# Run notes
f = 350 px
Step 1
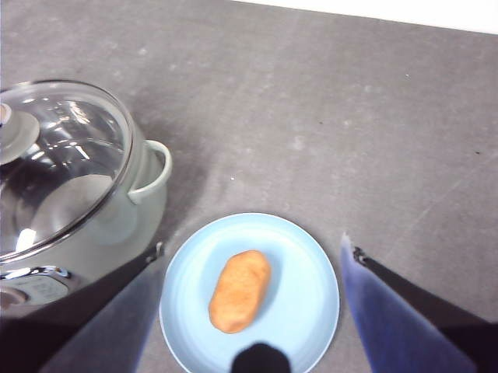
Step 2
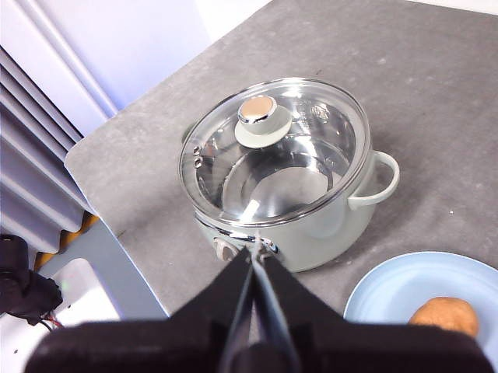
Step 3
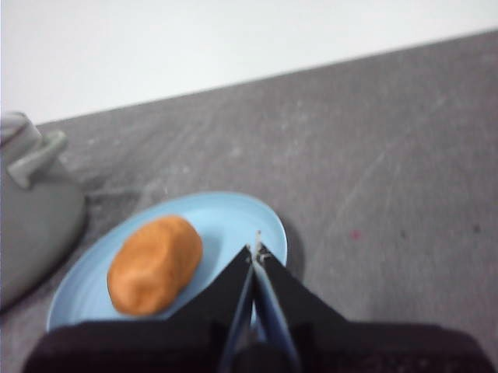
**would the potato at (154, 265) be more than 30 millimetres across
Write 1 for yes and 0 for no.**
1

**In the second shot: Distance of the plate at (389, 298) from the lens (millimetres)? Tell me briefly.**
403 millimetres.

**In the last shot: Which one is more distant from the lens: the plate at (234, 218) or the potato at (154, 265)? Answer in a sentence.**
The plate is the farther one.

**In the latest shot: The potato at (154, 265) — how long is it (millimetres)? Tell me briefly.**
close to 84 millimetres

